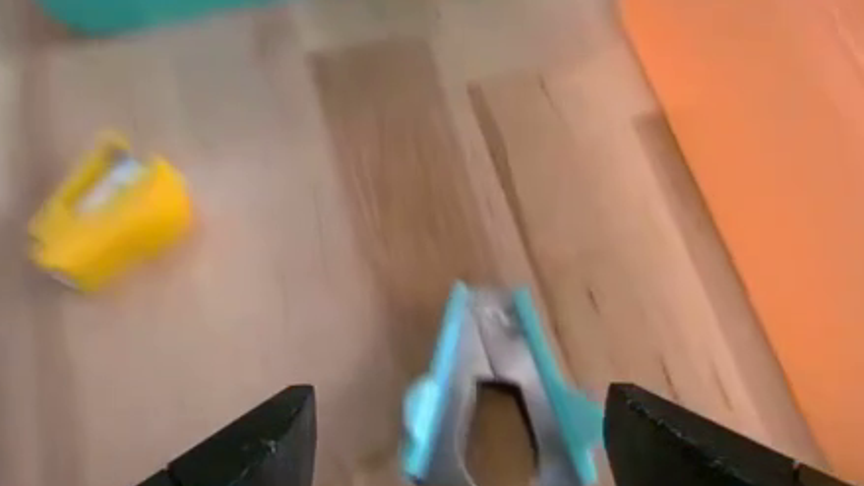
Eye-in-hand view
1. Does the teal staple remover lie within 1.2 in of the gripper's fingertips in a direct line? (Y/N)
N
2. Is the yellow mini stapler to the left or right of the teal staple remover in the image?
Left
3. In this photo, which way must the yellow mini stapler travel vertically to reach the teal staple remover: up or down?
Down
